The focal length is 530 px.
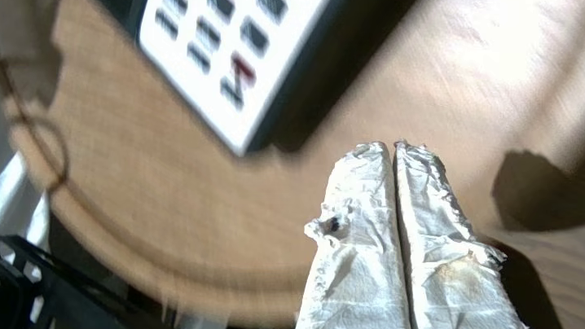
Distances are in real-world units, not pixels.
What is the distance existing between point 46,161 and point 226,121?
0.18 m

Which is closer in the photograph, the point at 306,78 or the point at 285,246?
the point at 306,78

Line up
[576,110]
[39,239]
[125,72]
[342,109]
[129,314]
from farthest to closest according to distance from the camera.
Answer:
[39,239], [129,314], [125,72], [342,109], [576,110]

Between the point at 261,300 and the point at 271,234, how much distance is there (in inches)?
1.39

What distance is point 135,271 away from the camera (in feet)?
1.00

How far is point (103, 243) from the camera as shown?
0.32 m

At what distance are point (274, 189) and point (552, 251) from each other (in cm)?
62.7

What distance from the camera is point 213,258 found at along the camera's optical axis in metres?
0.28

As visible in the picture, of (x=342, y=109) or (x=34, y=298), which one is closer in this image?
(x=342, y=109)

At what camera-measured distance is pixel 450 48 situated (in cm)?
18.9

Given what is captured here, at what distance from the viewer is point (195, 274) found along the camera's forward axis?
284mm

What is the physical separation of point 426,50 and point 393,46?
0.01 metres

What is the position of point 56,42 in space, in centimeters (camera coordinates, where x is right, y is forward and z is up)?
(-13.6, 32.2, 7.0)

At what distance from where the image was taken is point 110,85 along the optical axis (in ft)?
0.99

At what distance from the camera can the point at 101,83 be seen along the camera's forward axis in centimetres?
30.6

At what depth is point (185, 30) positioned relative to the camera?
0.695 feet

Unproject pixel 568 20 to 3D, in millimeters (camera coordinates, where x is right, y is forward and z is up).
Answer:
(90, 164, 47)

